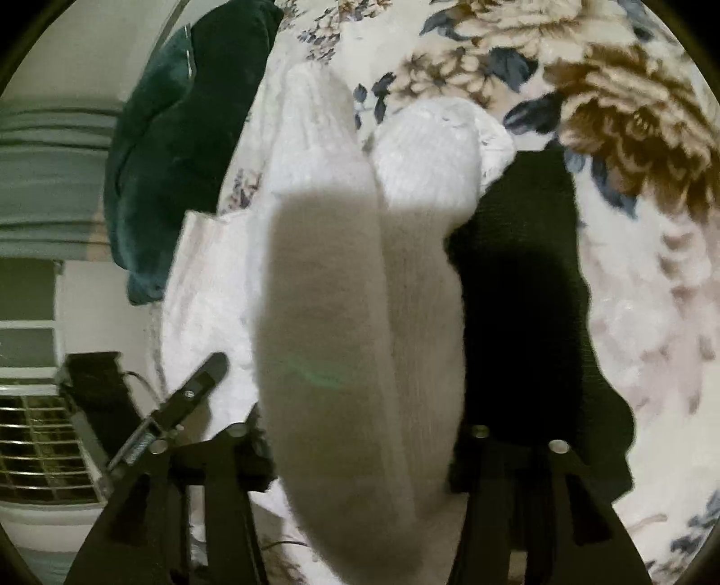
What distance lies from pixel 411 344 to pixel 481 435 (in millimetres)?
42

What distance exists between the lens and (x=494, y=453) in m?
0.069

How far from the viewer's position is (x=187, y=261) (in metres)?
0.281

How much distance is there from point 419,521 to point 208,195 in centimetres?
49.5

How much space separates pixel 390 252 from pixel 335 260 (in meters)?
0.019

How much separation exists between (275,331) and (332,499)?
0.054 m

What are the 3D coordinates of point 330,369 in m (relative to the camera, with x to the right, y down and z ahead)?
(-0.007, 0.017, 0.073)

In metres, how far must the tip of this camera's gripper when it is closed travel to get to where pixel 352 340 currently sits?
0.061

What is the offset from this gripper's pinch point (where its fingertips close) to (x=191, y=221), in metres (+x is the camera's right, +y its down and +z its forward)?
(-0.196, -0.135, 0.145)

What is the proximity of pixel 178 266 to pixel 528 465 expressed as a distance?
1.203ft

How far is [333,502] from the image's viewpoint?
0.223ft

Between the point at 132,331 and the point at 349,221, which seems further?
the point at 132,331

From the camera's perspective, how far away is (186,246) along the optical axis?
279mm

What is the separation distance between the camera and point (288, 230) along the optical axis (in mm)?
77

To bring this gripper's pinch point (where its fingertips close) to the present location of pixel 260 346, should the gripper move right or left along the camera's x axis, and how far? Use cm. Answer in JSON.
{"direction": "left", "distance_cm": 2.9}

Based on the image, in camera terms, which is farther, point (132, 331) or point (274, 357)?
point (132, 331)

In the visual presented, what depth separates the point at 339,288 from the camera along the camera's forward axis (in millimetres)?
76

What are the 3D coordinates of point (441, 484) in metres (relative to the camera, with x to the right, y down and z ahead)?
(0.027, 0.058, 0.073)

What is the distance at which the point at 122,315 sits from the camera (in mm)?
923

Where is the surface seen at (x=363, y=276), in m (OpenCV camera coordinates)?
(0.002, -0.008, 0.078)

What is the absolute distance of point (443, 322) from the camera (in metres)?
0.090

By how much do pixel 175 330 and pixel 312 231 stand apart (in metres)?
0.310

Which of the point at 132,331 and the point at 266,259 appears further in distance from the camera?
the point at 132,331

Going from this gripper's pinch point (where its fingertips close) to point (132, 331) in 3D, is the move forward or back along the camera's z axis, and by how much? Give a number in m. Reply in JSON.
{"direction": "forward", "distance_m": 0.826}

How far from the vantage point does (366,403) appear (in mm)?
73
